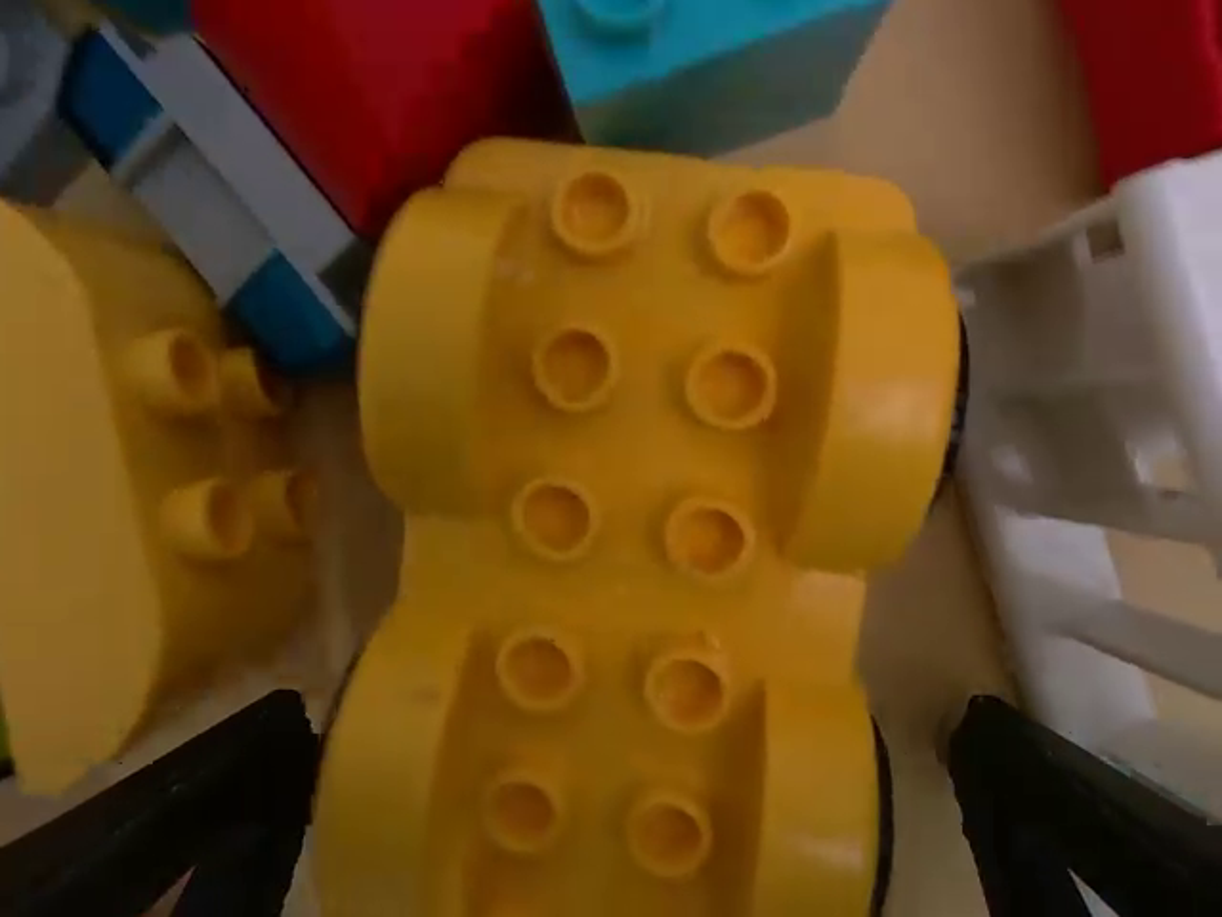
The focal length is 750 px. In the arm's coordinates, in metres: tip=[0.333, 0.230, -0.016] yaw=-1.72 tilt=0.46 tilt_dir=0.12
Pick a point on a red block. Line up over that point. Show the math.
Red block: pixel (375, 90)
Spot straight below the gripper: (631, 736)
Offset right in the image ≈ -0.024 m
Offset up in the image ≈ 0.073 m
Image right, in the arm's axes = (cos(yaw), sin(yaw)) = (cos(-1.72), sin(-1.72)) = (-0.149, -0.989)
Image up, in the arm's axes = (-sin(yaw), cos(yaw)) = (0.989, -0.149)
Move = offset right * image right + offset up * image up = -0.024 * (-0.149, -0.989) + 0.073 * (0.989, -0.149) = (0.076, 0.013) m
Target = tip + move = (0.333, 0.230) + (0.076, 0.013) = (0.409, 0.243) m
Length of the move = sqrt(0.076^2 + 0.013^2) = 0.077 m
Lined up already (within 0.02 m)? 0.077 >= 0.02, so no
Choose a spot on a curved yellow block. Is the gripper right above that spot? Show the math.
Curved yellow block: pixel (146, 574)
Spot straight below the gripper: (631, 736)
Offset right in the image ≈ -0.045 m
Offset up in the image ≈ 0.024 m
Image right, in the arm's axes = (cos(yaw), sin(yaw)) = (cos(-1.72), sin(-1.72)) = (-0.149, -0.989)
Image up, in the arm's axes = (-sin(yaw), cos(yaw)) = (0.989, -0.149)
Move = offset right * image right + offset up * image up = -0.045 * (-0.149, -0.989) + 0.024 * (0.989, -0.149) = (0.030, 0.041) m
Target = tip + move = (0.333, 0.230) + (0.030, 0.041) = (0.363, 0.271) m
Length of the move = sqrt(0.030^2 + 0.041^2) = 0.051 m
Lined up (within 0.02 m)? 0.051 >= 0.02, so no
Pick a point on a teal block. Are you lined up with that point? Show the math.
Teal block: pixel (701, 77)
Spot straight below the gripper: (631, 736)
Offset right in the image ≈ 0.009 m
Offset up in the image ≈ 0.073 m
Image right, in the arm's axes = (cos(yaw), sin(yaw)) = (cos(-1.72), sin(-1.72)) = (-0.149, -0.989)
Image up, in the arm's axes = (-sin(yaw), cos(yaw)) = (0.989, -0.149)
Move = offset right * image right + offset up * image up = 0.009 * (-0.149, -0.989) + 0.073 * (0.989, -0.149) = (0.071, -0.020) m
Target = tip + move = (0.333, 0.230) + (0.071, -0.020) = (0.404, 0.210) m
Length of the move = sqrt(0.071^2 + (-0.020)^2) = 0.074 m
Lined up (within 0.02 m)? 0.074 >= 0.02, so no
